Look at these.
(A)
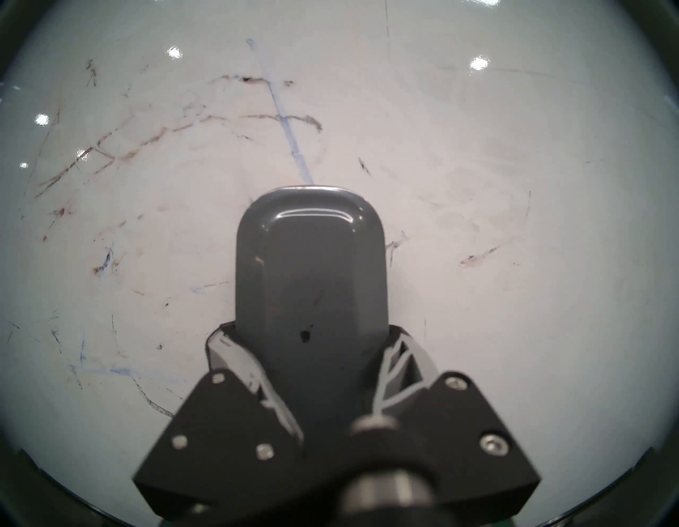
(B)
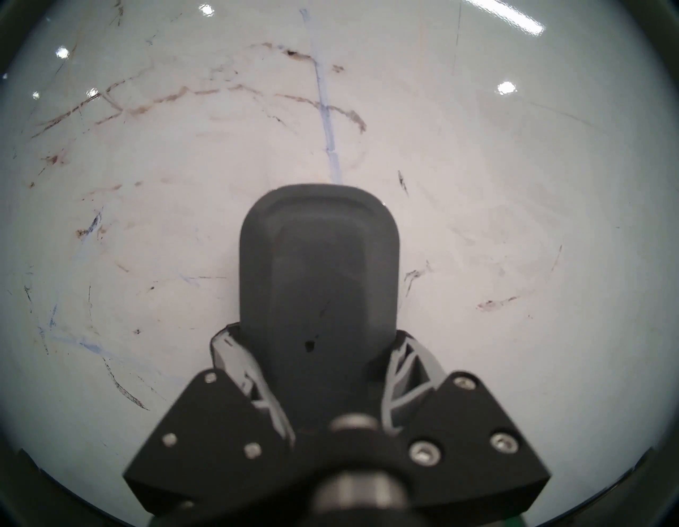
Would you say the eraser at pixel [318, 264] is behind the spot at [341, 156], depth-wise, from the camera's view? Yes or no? no
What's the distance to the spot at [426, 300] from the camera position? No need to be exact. 113 millimeters
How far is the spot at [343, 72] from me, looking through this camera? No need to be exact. 102 millimeters
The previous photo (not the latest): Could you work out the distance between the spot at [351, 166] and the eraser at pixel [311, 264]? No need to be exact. 59 millimeters
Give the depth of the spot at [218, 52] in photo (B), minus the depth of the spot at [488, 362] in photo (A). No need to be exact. -33 millimeters
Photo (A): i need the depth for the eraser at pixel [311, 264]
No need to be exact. 94 millimeters
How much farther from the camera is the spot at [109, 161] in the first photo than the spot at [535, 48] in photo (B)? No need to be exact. 24 millimeters
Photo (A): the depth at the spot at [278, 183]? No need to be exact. 126 millimeters
